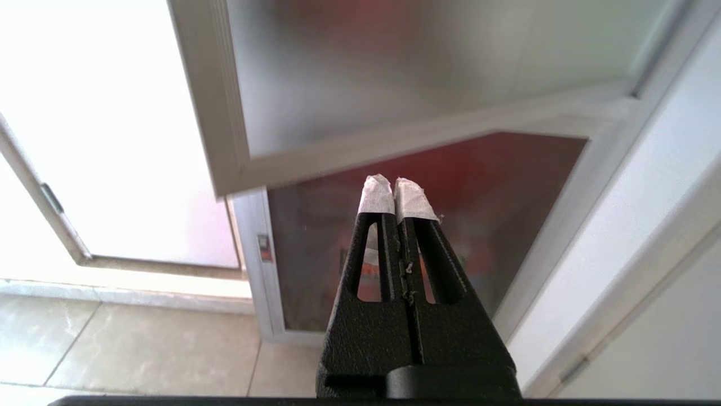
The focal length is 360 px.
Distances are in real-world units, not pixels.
As the crow flies, the point at column 524, row 131 to the point at column 142, row 180 is 0.95 metres.
The point at column 96, row 187 and the point at column 553, row 260 are 1.19 metres apart.
The point at column 96, row 187 appears at a camera distance of 1.01 metres.
Along the camera's viewing axis, the point at column 525, row 380 is 0.88 metres out.
The 3D distance between the point at column 662, row 357 and the point at column 525, row 380 comes to 0.43 metres.
Of the pair the point at column 91, row 36 and the point at column 662, row 357, the one farther out is the point at column 91, row 36.
